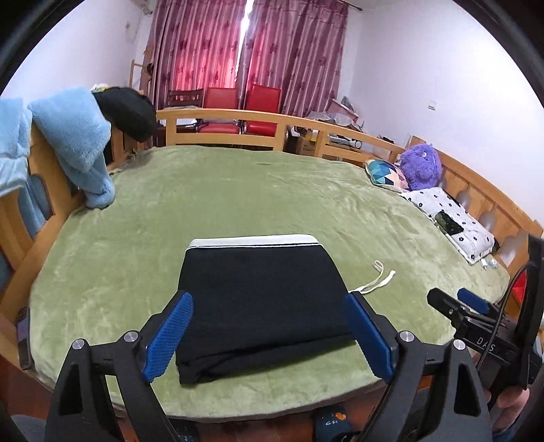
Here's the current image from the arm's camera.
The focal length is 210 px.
Let me know the depth of the purple plush at pixel (421,167). Report lengths in centimetres. Format: JSON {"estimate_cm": 110.9}
closest to cam between the wooden rail at pixel (258,119) and the dark garment at pixel (125,112)? Format: JSON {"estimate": "dark garment"}
What's the distance between the wooden rail at pixel (258,119) and the dark garment at pixel (125,112)? Report lengths in centimetres. Format: JSON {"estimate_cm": 71.9}
Where along the depth axis is the black pants at pixel (261,286), counting from the camera? Report lengths in centimetres. Format: JSON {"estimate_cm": 37.1}
From where this photo was taken, how far away is point (428,335)? Report lengths in centimetres. Format: JSON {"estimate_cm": 35.4}
